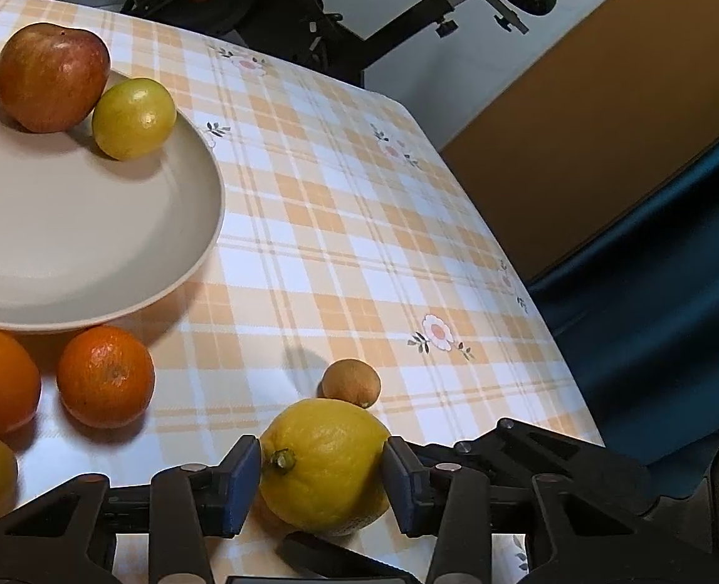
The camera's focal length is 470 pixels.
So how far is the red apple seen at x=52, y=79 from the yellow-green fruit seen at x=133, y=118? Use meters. 0.050
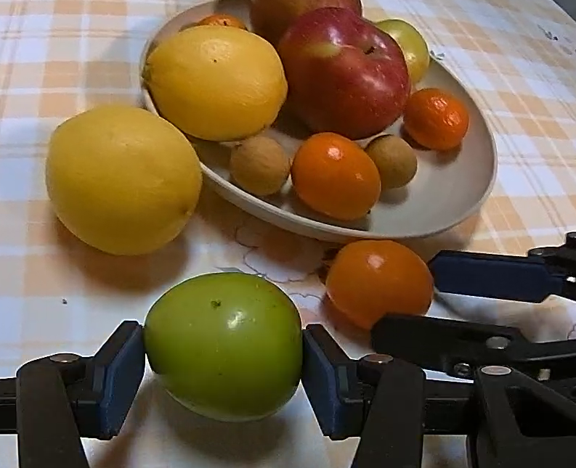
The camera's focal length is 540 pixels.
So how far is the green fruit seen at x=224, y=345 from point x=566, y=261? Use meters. 0.152
